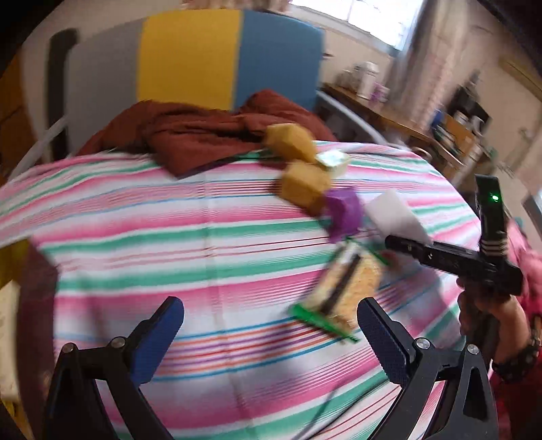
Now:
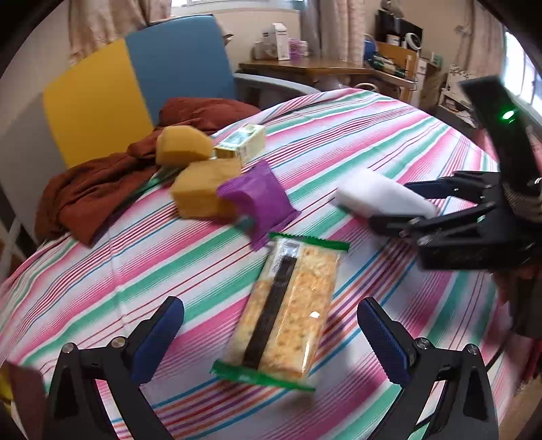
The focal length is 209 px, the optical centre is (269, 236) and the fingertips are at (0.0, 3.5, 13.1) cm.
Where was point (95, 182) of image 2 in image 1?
[202, 127]
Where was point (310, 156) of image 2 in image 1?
[375, 196]
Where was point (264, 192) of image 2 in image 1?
[353, 208]
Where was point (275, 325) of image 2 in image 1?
[343, 292]
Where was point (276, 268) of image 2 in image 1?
[352, 258]
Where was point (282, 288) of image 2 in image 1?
[351, 271]
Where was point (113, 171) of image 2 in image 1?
[220, 128]
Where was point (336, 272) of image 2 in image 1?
[383, 275]
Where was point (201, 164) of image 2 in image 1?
[307, 165]
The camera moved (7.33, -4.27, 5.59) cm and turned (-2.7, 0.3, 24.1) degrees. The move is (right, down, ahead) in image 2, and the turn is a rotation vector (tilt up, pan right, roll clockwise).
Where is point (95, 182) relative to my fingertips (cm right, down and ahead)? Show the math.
Match in image 1: (202, 127)
Lens distortion: too large to triangulate
Depth by eye ≈ 19.3 cm
Right of the camera ≈ -22.6 cm
Down from the camera ≈ -7.1 cm
Offset = (right, down, depth) − fingertips = (-22.6, -7.1, 19.3) − (0.0, 3.5, 13.1) = (-22.6, -10.6, 6.2) cm
Would closing now pinch that exact spot? no
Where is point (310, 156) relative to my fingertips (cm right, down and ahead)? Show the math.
Match in image 1: (375, 196)
Lens distortion: too large to triangulate
Depth by eye ≈ 24.9 cm
Right of the camera ≈ 5.3 cm
Down from the camera ≈ -10.3 cm
Offset = (right, down, depth) − fingertips = (5.3, -10.3, 24.9) − (0.0, 3.5, 13.1) = (5.3, -13.8, 11.8) cm
Would closing now pinch that exact spot? no
